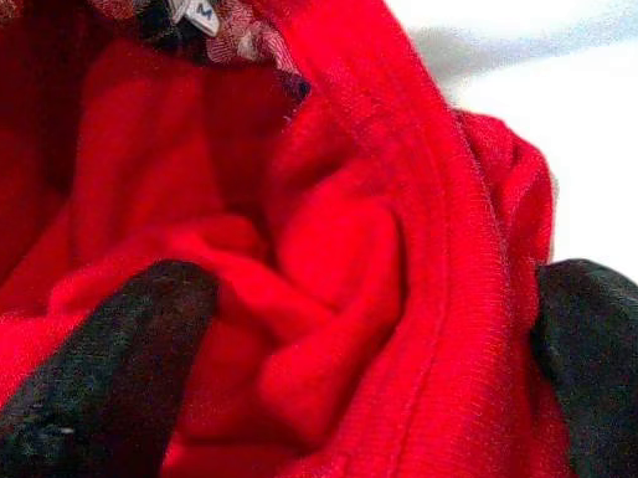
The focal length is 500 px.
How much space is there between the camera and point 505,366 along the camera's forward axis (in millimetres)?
74

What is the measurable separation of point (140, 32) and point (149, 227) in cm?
5.2

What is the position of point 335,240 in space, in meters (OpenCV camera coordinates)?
(0.003, 0.000, 0.101)

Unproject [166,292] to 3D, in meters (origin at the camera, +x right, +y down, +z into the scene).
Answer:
(-0.026, 0.009, 0.085)

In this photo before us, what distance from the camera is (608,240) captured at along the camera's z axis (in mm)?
116

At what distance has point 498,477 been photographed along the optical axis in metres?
0.065

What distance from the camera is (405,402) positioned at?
0.233 feet

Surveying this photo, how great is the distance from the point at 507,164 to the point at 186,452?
87mm

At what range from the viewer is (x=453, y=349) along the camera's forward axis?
7.4 centimetres

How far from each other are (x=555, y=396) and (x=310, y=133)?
0.069 meters

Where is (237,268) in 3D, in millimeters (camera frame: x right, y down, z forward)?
(-17, 6, 103)

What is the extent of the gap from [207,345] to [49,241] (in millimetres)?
70

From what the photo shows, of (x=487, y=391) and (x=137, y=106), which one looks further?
(x=137, y=106)

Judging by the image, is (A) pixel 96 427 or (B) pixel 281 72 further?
(B) pixel 281 72

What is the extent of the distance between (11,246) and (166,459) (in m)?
0.080

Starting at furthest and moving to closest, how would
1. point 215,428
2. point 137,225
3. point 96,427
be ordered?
1. point 137,225
2. point 215,428
3. point 96,427

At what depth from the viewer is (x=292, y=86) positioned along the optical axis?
113 millimetres

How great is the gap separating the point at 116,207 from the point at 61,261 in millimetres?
23

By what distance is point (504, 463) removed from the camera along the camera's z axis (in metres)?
0.067

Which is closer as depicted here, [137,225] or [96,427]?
[96,427]

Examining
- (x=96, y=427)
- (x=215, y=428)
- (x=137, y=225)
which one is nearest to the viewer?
(x=96, y=427)

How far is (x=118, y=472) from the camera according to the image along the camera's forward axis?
0.065 m

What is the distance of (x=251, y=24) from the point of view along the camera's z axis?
0.424 feet
